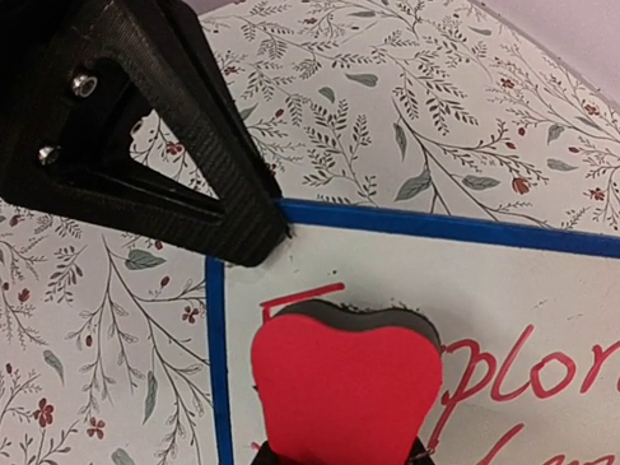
Please report the distance between the lens and the point at (362, 0).
(A) 46.2 centimetres
(B) 66.0 centimetres
=> A
Please report the distance between the lens and the point at (334, 334).
(A) 17.3 centimetres
(B) 8.0 centimetres
=> B
Please report the distance between the lens and the point at (383, 277).
(A) 11.0 centimetres
(B) 27.9 centimetres
(C) 17.5 centimetres
=> A
Please report the distance between the lens and the point at (470, 46).
(A) 96.0 centimetres
(B) 62.7 centimetres
(C) 146.9 centimetres
(D) 41.0 centimetres
=> D
Please report the distance between the lens and the point at (527, 55).
(A) 26.7 centimetres
(B) 40.2 centimetres
=> B
Please report the distance between the lens and the point at (87, 100).
(A) 9.6 centimetres
(B) 17.3 centimetres
(C) 31.2 centimetres
(D) 56.3 centimetres
=> A
